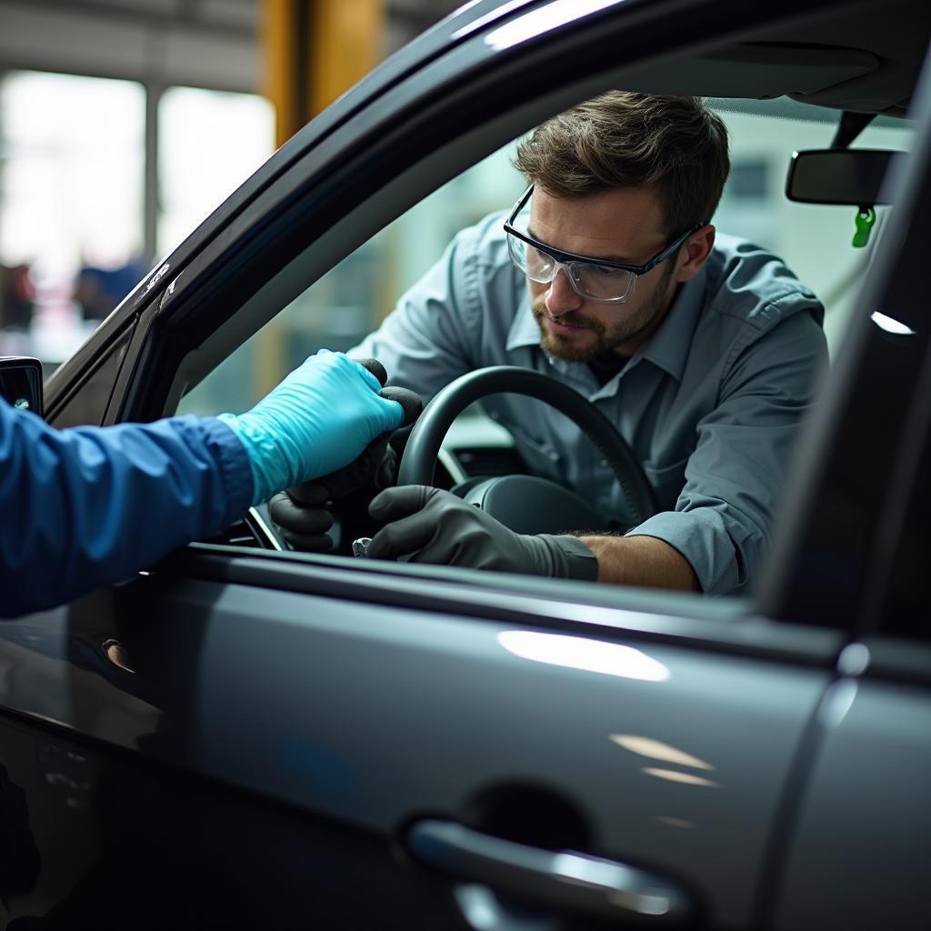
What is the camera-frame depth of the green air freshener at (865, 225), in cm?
211.9
